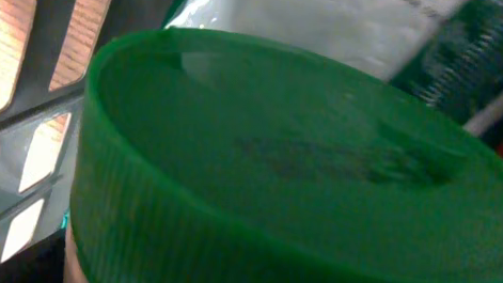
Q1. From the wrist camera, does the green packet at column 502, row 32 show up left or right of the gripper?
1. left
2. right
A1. 2. right

